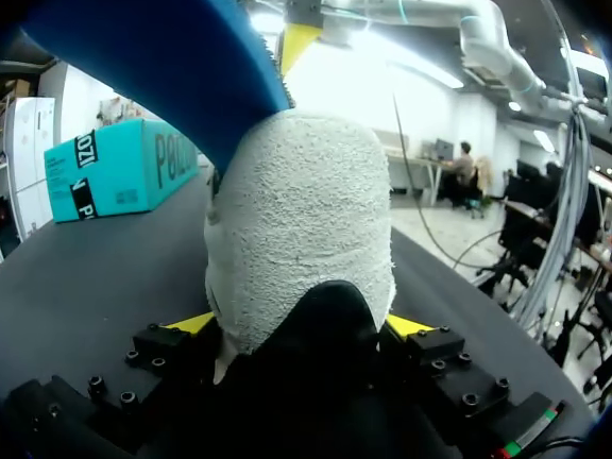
Which of the spot at pixel (122, 143) or the spot at pixel (457, 116) is the shorter distance from the camera? Answer in a sentence.
The spot at pixel (122, 143) is nearer the lens.

Estimate the distance from the camera to the spot at pixel (387, 58). Answer in a sentence.
I'd say 2.80 metres.

Between the spot at pixel (334, 70) and the spot at pixel (432, 189), which is nearer the lens? Tell me briefly.
The spot at pixel (334, 70), it seems.

How far is the spot at pixel (437, 97) located from the spot at pixel (432, 189)? Tell me briefly.
Around 1.97 metres, point to point.

What depth would a depth sensor at the camera report for the spot at pixel (451, 210)? Tell me briefly.
3.23 metres from the camera.

Calculate the distance from the spot at pixel (451, 210) to the spot at pixel (122, 143). Answer in a sentence.
That's roughly 4.06 metres.

